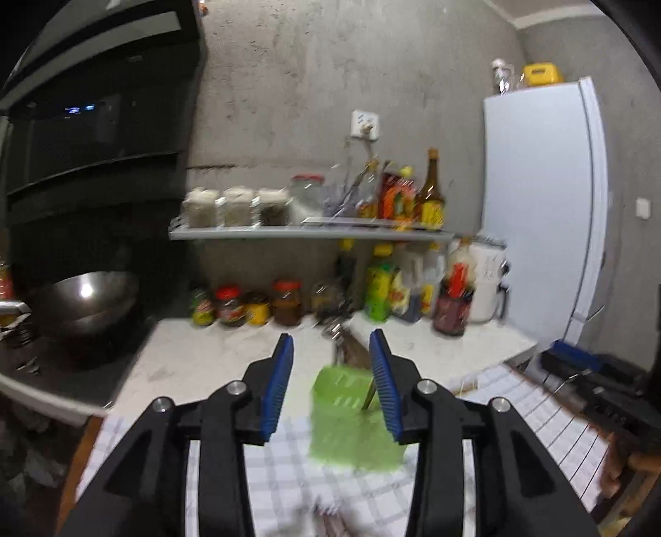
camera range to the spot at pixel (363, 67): 62.1 cm.
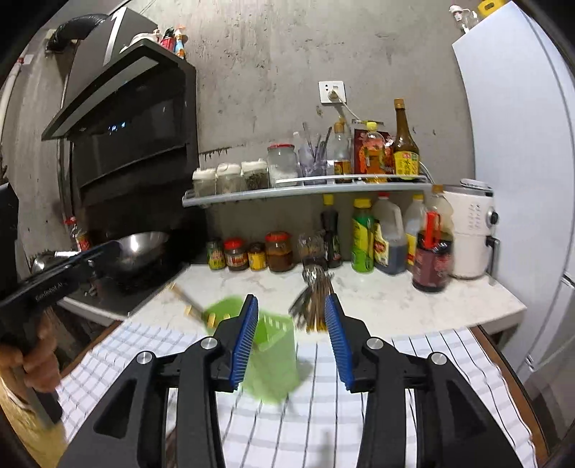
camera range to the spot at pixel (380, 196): 66.7 cm.
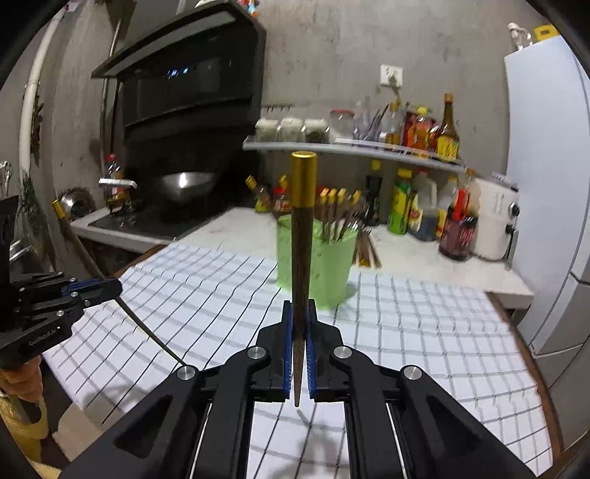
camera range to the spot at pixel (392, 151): 66.6 cm.
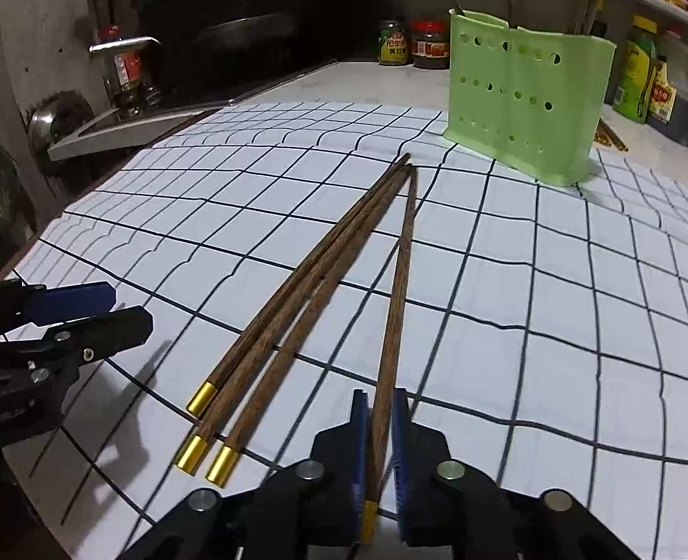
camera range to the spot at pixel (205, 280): 19.1 cm.
